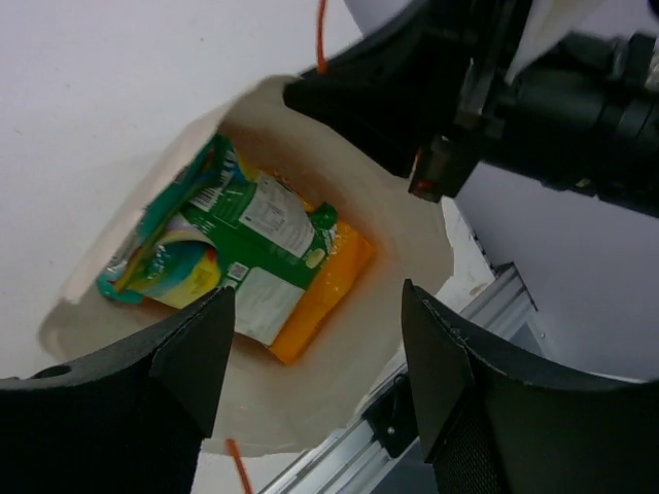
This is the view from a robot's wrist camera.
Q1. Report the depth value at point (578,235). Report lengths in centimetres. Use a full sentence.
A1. Measured from the camera, point (578,235) is 60.4 cm away.

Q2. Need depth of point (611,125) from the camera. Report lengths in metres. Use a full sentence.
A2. Point (611,125) has a depth from the camera of 0.130 m.

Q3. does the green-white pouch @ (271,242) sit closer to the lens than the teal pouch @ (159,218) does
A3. No

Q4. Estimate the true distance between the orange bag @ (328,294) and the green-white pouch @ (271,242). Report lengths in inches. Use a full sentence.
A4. The distance separating the orange bag @ (328,294) and the green-white pouch @ (271,242) is roughly 2.8 in.

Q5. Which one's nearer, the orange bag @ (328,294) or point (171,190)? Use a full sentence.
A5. Comparing the orange bag @ (328,294) and point (171,190), the smaller distance from the camera belongs to point (171,190).

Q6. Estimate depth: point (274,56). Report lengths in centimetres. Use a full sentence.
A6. Point (274,56) is at a depth of 56.8 cm.

